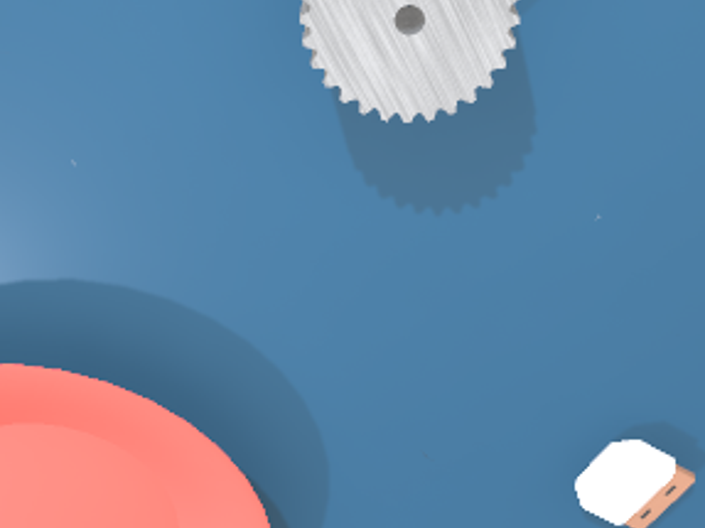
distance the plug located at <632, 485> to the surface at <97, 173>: 7.4 inches
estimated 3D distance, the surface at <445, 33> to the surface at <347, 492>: 6.5 inches
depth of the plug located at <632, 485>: 12.1 inches
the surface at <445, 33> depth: 8.6 inches
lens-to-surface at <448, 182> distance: 10.4 inches
